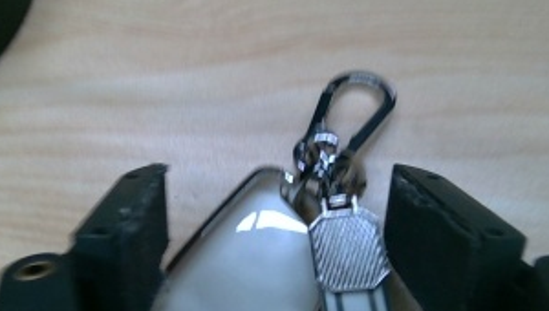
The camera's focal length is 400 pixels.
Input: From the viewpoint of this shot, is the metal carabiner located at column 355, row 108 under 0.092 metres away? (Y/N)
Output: N
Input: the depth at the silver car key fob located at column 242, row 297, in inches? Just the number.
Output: 3.8
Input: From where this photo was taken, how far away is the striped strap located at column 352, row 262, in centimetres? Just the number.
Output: 8.9
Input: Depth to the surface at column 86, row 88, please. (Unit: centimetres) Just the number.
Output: 14.2
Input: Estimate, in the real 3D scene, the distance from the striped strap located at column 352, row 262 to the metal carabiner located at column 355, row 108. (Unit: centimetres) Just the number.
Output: 5.9
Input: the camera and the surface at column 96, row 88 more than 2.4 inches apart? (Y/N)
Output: Y
